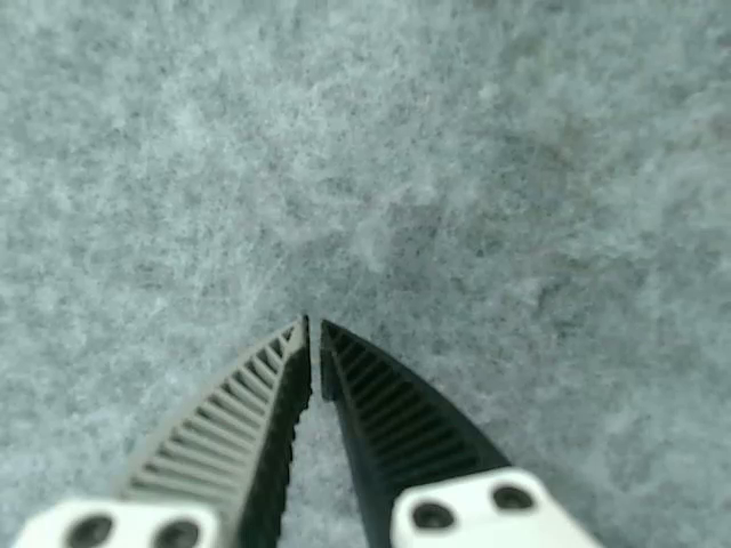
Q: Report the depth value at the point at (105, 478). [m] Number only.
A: 0.123
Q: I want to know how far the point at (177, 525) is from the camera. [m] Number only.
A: 0.068
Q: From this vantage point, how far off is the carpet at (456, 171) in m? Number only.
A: 0.117
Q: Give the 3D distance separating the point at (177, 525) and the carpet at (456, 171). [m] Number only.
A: 0.088
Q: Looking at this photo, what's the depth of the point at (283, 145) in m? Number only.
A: 0.114
